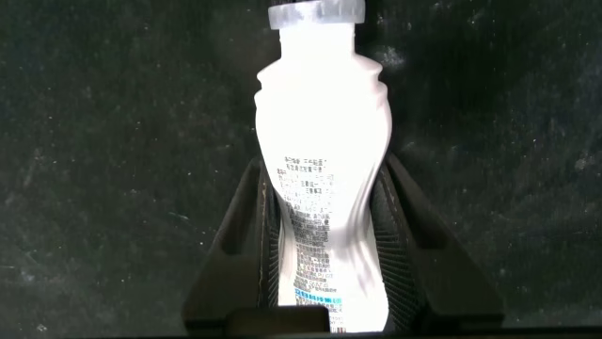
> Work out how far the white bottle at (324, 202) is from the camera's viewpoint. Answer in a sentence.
The camera's distance to the white bottle at (324, 202) comes out to 9.7 centimetres.
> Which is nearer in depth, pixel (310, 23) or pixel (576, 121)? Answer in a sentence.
Between pixel (310, 23) and pixel (576, 121), the lens is nearest to pixel (310, 23).
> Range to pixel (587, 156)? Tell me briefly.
Pixel (587, 156) sits 11.9 centimetres from the camera.
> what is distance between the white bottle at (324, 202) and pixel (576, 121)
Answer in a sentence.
A string stretched from the white bottle at (324, 202) to pixel (576, 121) would measure 10.1 centimetres.
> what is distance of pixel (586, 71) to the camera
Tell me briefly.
Pixel (586, 71) is at a depth of 10.4 centimetres.
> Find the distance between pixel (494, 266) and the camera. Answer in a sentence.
From where the picture was taken, pixel (494, 266) is about 14.5 centimetres away.
